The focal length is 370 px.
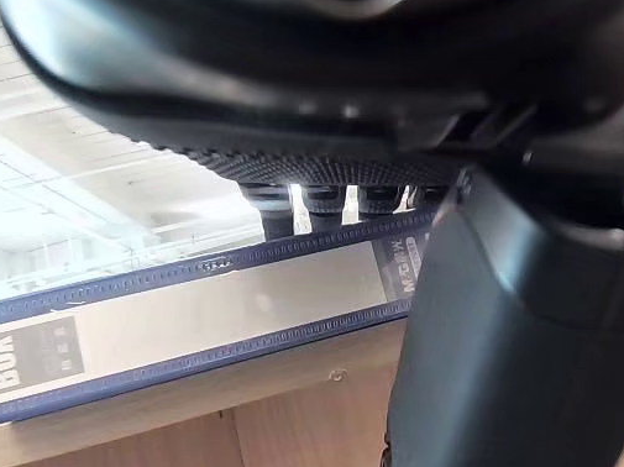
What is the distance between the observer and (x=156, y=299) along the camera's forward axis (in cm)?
11.7

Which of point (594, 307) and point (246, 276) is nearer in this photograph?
point (594, 307)

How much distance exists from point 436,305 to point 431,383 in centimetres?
1.2

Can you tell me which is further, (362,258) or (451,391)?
(362,258)

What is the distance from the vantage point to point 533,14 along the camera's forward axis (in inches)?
1.58

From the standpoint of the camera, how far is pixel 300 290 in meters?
0.114

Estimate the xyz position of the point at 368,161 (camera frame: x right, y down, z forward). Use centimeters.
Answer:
(0.9, -1.2, 6.2)

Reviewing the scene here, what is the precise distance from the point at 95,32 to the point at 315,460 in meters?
0.400

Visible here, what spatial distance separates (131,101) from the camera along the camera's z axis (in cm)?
5.4

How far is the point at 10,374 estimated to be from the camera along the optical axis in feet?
0.370

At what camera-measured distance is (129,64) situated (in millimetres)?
50

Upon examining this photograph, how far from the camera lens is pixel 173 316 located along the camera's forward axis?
11.6 centimetres

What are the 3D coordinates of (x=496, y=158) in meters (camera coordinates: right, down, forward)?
(0.026, -0.010, 0.050)

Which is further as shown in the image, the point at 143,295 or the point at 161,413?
the point at 161,413

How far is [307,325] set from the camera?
11.3 cm

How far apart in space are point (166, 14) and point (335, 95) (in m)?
0.021

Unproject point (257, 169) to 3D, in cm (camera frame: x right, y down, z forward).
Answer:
(-1.0, -1.2, 7.3)

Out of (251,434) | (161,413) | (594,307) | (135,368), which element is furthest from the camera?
(251,434)

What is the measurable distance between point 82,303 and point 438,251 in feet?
0.352

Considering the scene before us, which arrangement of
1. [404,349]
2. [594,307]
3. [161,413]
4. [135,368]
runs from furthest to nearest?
[161,413]
[135,368]
[404,349]
[594,307]

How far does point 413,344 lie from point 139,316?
3.45 inches

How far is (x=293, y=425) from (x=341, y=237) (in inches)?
12.70

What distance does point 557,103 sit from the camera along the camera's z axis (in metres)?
0.044
